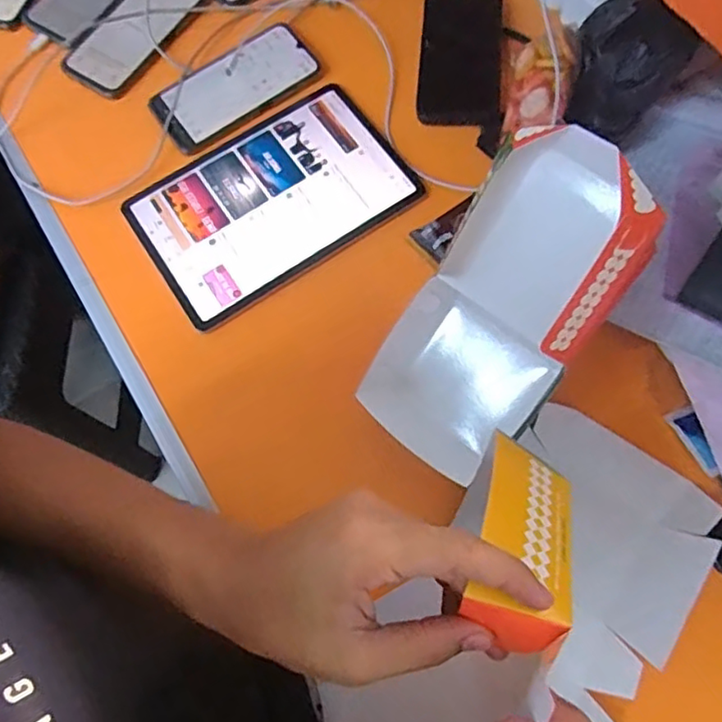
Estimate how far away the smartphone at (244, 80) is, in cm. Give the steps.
Opposite edges: (168, 131), (306, 46)
Physical size across the view ≈ 16.7 cm
Apparent size = sqrt((306 - 168)^2 + (131 - 46)^2) = 162 px
Focal length ≈ 620 px
Distance from the camera = focal length * physical size / apparent size = 620 * 16.7 / 162 = 63.9 cm
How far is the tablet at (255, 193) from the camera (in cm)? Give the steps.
Opposite edges: (159, 270), (381, 134)
Physical size across the view ≈ 25.1 cm
Apparent size = sqrt((381 - 159)^2 + (270 - 134)^2) = 260 px
Distance from the camera = focal length * physical size / apparent size = 620 * 25.1 / 260 = 59.9 cm
